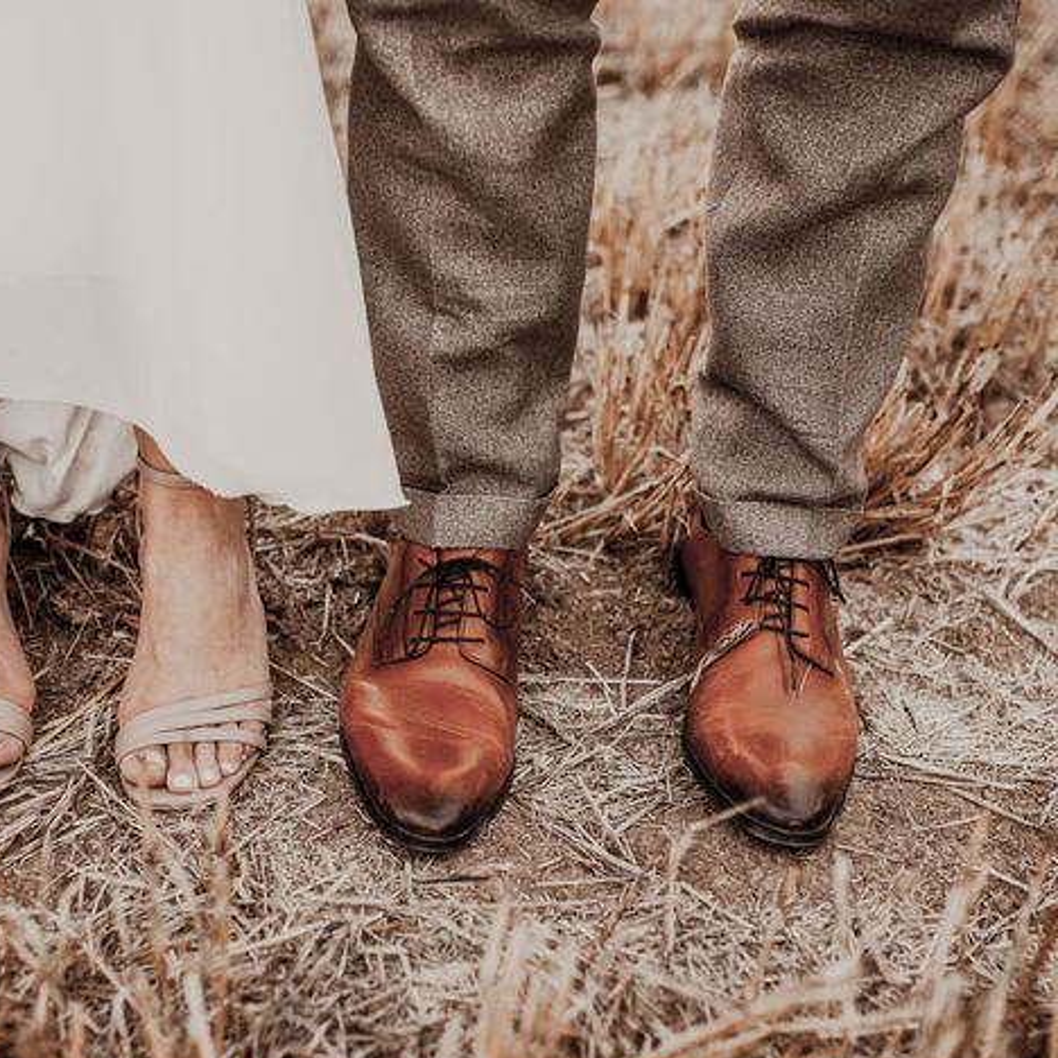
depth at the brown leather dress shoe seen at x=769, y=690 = 45 in
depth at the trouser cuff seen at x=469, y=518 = 47 in
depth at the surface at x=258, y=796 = 46 in
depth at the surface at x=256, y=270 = 40 in
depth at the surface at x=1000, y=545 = 55 in
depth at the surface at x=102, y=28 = 38 in
